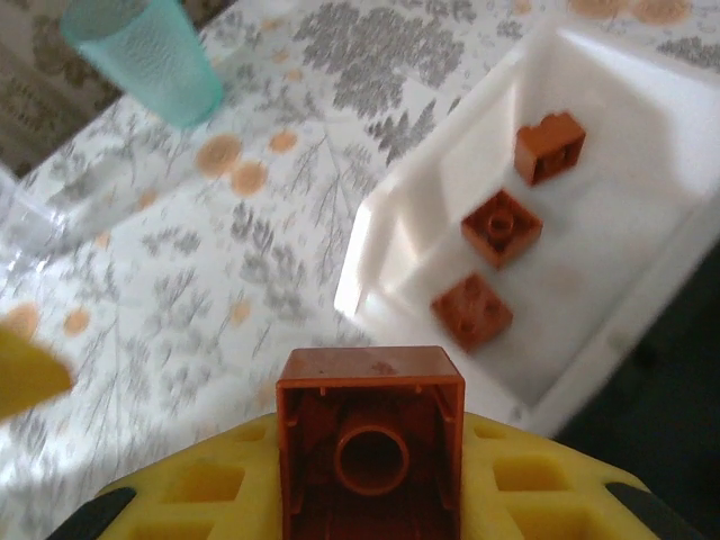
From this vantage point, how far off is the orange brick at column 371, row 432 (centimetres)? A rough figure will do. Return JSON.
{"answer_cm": 8}
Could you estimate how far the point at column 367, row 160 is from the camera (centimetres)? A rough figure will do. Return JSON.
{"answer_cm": 31}
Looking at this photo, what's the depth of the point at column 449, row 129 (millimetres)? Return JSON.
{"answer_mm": 208}
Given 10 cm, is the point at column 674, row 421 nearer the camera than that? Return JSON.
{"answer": false}
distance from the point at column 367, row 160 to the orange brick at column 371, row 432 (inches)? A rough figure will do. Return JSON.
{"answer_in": 10}
